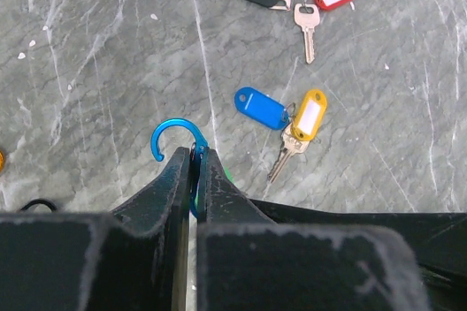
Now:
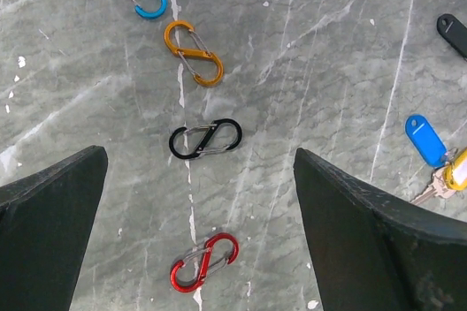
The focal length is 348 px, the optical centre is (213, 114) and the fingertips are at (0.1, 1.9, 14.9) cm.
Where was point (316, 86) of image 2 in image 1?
[120, 113]
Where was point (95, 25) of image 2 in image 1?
out of view
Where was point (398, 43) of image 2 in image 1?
[192, 25]
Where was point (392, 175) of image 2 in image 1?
[241, 158]
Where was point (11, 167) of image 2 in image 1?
out of view
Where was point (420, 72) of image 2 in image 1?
[228, 44]
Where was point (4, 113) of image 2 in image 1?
out of view
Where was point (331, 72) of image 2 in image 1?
[130, 91]
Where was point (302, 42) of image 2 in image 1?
[84, 76]
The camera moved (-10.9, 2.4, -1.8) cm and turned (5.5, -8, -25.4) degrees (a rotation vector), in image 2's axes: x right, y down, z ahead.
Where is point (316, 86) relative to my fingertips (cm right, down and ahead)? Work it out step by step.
Match in image 1: (120, 113)
Lens distortion: small
With the camera's turn undone = (120, 113) rotated by (-5.5, 8, 25.4) degrees = (171, 117)
Parallax in x = 171 - 316 = -145 px
Pixels from centre = 171 - 213 = -42 px
Depth = (focal length * move right - pixels from centre * move ahead) / parallax = (348 * (-10.9) - (-42) * (-1.8)) / (-145) = (-3793.2 - 75.6) / (-145) = -3868.8 / (-145) = 26.7 cm
Right of the camera = (x - centre x) * depth / focal length = (316 - 213) * 26.7 / 348 = 7.9 cm
Down from the camera = (y - centre y) * depth / focal length = (86 - 114) * 26.7 / 348 = -2.1 cm
From the fingertips = (right, down, depth) - fingertips = (7.9, -2.1, 26.7) - (0.1, 1.9, 14.9) = (7.8, -4.0, 11.8) cm
Between the fingers? no
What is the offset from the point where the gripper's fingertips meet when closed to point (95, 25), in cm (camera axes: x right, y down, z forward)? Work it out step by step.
Match in image 1: out of view, so can't triangulate
Estimated depth: about 23.0 cm
Right of the camera = (x - centre x) * depth / focal length = (95 - 213) * 23.0 / 348 = -7.8 cm
Down from the camera = (y - centre y) * depth / focal length = (25 - 114) * 23.0 / 348 = -5.9 cm
From the fingertips = (right, down, depth) - fingertips = (-7.8, -5.9, 23.0) - (0.1, 1.9, 14.9) = (-7.9, -7.8, 8.1) cm
Between the fingers? no
